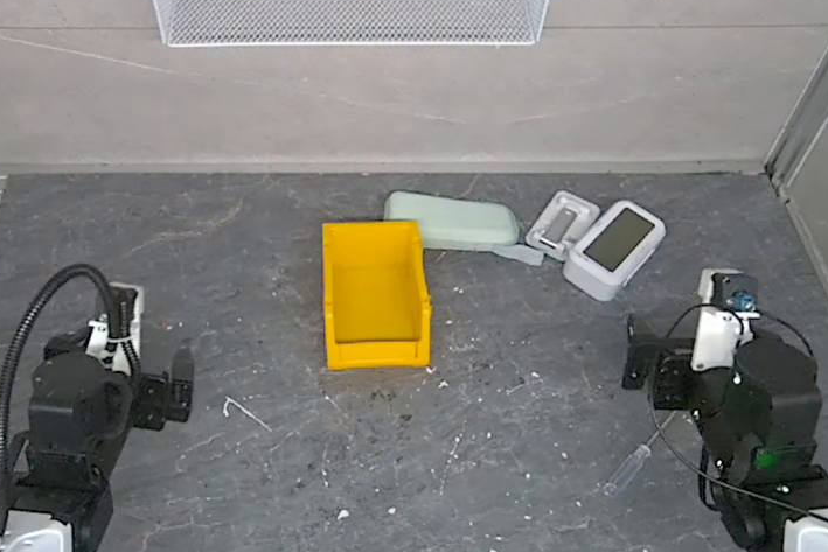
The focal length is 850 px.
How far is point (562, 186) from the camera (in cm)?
121.8
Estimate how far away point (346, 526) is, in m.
0.902
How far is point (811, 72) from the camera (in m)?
1.148
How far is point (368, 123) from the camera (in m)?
1.213
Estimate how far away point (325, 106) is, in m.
1.187
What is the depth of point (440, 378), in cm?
101.8
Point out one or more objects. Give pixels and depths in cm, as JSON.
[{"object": "small white open box", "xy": [556, 231], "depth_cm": 114.4}, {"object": "yellow plastic bin", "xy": [378, 313], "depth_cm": 111.2}, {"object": "white digital display device", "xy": [624, 242], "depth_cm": 109.4}]
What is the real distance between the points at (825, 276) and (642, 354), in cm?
54.7
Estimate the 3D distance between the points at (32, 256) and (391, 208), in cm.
48.6
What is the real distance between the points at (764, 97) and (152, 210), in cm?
87.0
